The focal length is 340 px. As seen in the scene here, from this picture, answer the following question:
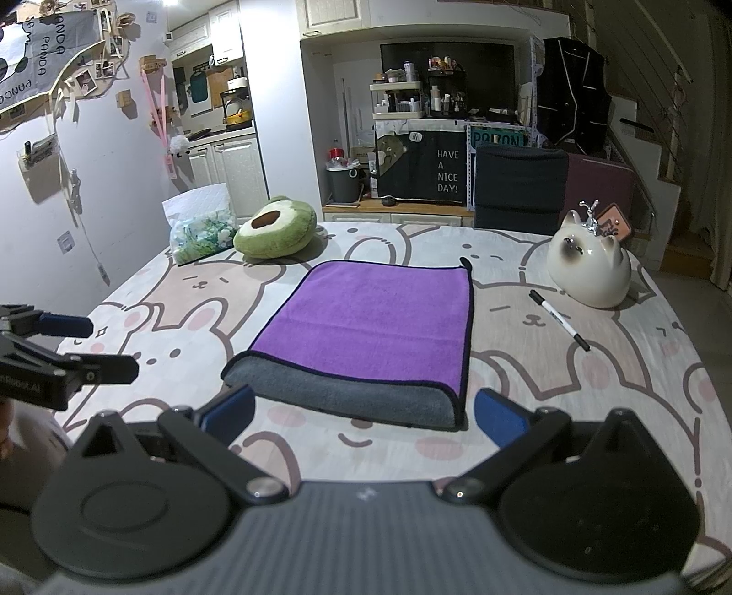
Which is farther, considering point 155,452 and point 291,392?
point 291,392

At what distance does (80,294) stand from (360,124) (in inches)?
91.14

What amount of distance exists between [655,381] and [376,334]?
0.42 m

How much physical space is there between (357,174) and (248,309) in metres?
2.06

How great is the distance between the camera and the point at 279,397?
1.285 feet

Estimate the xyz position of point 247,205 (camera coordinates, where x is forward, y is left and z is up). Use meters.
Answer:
(2.639, 0.989, 0.883)

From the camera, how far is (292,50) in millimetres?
1728

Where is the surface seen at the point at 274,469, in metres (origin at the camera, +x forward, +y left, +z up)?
(0.321, 0.096, -0.166)

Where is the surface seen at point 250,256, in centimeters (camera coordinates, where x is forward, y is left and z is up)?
(67.9, 24.3, 11.5)

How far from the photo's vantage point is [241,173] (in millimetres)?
2446

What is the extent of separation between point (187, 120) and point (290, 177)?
1.59 meters

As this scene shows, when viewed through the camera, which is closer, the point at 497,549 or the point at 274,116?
the point at 497,549

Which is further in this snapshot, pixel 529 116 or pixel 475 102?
pixel 475 102

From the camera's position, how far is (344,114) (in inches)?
92.93

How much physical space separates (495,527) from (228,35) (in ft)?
9.36

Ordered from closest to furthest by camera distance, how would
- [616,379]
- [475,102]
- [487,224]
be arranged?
[616,379]
[487,224]
[475,102]

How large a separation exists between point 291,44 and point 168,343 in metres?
2.18

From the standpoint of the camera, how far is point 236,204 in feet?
8.72

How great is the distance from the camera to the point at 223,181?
252.5 centimetres

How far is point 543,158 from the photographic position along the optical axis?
1095 millimetres

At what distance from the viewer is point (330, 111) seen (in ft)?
7.40

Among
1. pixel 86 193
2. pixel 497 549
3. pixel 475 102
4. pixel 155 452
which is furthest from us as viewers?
pixel 475 102

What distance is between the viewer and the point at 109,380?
0.544 feet
